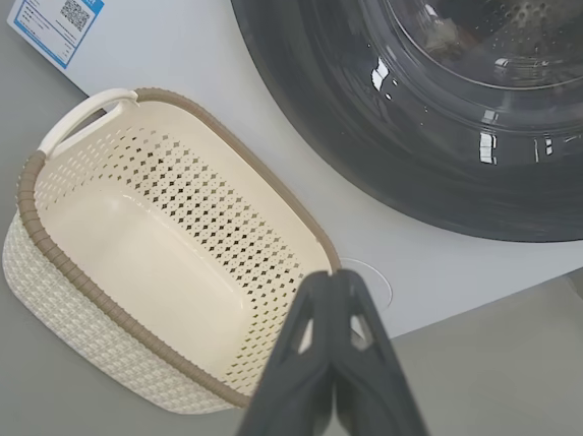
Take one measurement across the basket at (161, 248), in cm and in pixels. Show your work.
Real size ≈ 23.1 cm
Opposite edges: (82, 355), (240, 144)
Apparent size = √((240 − 82)² + (355 − 144)²) = 264 px
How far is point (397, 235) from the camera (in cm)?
53.5
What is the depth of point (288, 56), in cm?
40.2
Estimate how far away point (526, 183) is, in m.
0.42
